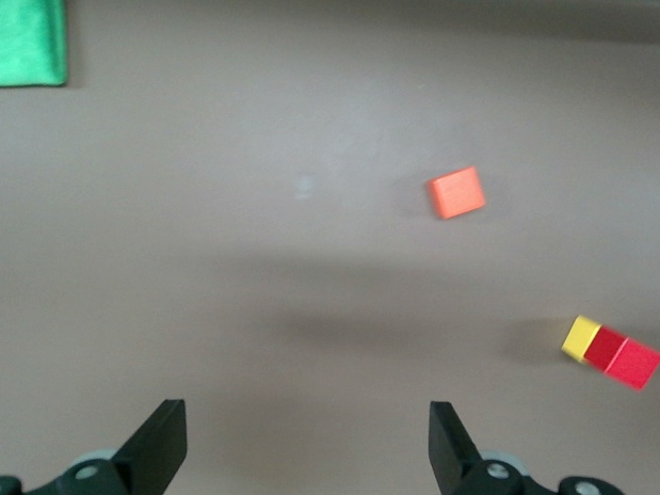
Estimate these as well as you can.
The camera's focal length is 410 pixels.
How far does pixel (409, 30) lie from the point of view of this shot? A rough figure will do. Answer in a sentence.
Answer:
Pixel (409, 30) appears at a camera distance of 51 centimetres.
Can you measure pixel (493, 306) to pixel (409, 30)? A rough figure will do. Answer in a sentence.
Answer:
Going straight from pixel (493, 306) to pixel (409, 30) covers 37 centimetres.
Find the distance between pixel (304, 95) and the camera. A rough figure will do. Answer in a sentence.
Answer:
Relative to the camera, pixel (304, 95) sits at a depth of 53 centimetres.
